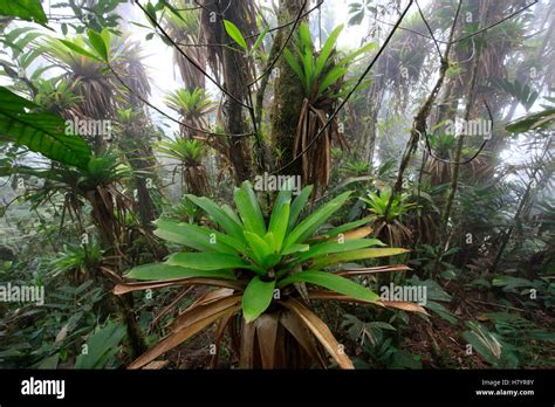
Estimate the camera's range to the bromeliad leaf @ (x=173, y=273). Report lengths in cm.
90.8 cm
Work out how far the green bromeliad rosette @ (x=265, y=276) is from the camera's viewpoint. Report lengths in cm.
95.8 cm
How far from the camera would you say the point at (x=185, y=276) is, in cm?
90.6 cm
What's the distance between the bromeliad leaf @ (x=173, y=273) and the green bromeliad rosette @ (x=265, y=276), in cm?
29.0 cm
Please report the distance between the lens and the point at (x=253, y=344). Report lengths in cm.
85.5 cm
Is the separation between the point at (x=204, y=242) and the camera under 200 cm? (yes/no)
yes
